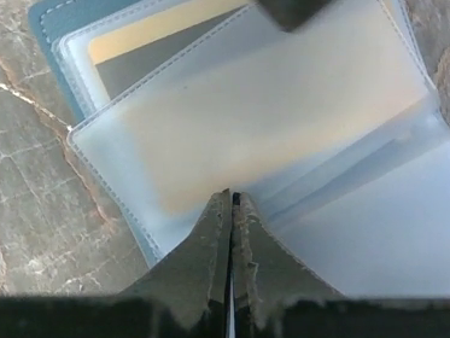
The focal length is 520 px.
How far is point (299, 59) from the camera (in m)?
0.158
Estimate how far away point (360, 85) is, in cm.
16.3
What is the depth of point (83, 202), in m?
0.154
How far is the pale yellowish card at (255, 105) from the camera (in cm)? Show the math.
True size ≈ 8.9 cm
Edge pixels: (141, 163), (399, 34)
Size in the image = √((399 − 141)² + (163 − 34)²) = 288 px
Distance = focal length × true size / size in the image = 520 × 8.9 / 288 = 16.1 cm
